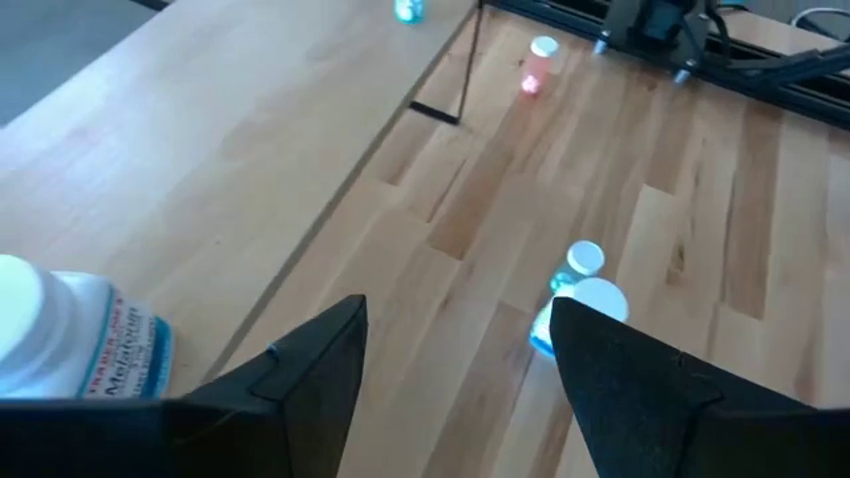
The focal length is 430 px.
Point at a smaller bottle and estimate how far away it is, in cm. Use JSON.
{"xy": [582, 264], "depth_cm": 32.9}
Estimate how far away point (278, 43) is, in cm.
29.9
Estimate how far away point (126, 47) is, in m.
0.289
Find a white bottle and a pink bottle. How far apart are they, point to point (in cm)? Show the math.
White bottle: at (84, 340), depth ≈ 13.6 cm
Pink bottle: at (545, 45), depth ≈ 45.8 cm
Gap across the image ≈ 33.7 cm
Depth gap = 45.8 - 13.6 = 32.2 cm
Straight-line distance = √(gap across the image² + depth gap²) = √(33.7² + 32.2²) = 46.6 cm
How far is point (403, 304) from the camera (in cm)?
36.9
